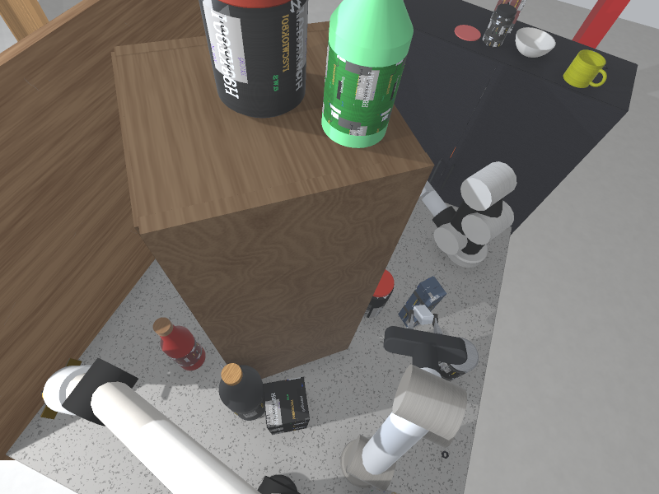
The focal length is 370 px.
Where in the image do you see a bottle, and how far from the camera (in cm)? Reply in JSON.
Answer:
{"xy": [242, 391], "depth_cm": 61.4}

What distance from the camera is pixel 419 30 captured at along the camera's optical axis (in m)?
1.302

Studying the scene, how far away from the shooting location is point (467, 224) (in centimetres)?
93.4

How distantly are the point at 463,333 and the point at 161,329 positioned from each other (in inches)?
27.65

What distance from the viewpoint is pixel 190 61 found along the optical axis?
0.392m

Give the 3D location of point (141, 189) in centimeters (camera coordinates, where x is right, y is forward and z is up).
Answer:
(-15.4, 30.4, 4.7)

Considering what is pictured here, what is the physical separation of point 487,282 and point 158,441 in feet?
2.890

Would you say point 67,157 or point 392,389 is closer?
point 67,157

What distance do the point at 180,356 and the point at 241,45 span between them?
2.050 feet

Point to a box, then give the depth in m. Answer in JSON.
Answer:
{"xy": [422, 296], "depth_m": 0.799}

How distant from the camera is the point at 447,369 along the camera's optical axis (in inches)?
32.09

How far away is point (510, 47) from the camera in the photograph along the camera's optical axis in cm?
129.4

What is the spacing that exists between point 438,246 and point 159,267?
0.754m

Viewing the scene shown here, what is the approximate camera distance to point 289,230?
1.159 ft

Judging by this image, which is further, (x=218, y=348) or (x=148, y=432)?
(x=218, y=348)

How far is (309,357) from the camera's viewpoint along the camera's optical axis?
0.833 metres

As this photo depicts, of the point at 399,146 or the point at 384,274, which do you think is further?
the point at 384,274

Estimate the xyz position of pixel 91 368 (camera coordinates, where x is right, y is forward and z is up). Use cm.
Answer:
(-33.2, 51.7, -16.9)

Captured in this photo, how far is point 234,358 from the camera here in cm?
63.8
